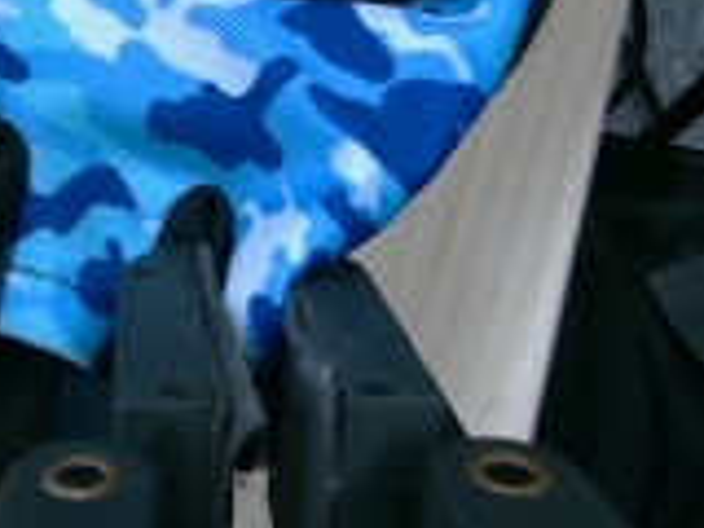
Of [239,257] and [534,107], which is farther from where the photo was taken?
[534,107]

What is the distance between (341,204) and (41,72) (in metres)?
0.03

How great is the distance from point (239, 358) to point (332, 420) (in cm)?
1.2

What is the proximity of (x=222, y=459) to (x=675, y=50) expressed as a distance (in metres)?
1.04

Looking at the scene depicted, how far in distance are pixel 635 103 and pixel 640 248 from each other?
31.60 inches

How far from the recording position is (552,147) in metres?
0.15

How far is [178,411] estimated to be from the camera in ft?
0.22

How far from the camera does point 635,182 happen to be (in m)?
0.29

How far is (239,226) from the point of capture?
8.8 cm

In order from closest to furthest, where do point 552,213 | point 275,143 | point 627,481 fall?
1. point 275,143
2. point 552,213
3. point 627,481

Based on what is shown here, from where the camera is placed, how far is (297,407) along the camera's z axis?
0.08m

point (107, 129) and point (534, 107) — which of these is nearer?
point (107, 129)

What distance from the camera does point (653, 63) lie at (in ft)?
3.36

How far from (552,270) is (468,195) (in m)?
0.02

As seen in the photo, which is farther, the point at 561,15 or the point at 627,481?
the point at 627,481

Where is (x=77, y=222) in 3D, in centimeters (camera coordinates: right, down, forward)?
(-2.6, -0.4, 8.7)

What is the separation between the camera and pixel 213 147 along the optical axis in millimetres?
88

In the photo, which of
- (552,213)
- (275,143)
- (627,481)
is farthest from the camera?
(627,481)

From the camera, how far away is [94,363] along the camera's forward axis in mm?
85

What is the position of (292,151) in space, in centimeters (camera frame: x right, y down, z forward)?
(-0.6, -1.0, 8.6)

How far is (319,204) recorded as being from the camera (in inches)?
3.31

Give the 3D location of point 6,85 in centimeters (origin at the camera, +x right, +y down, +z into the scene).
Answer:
(-3.3, -1.7, 8.7)
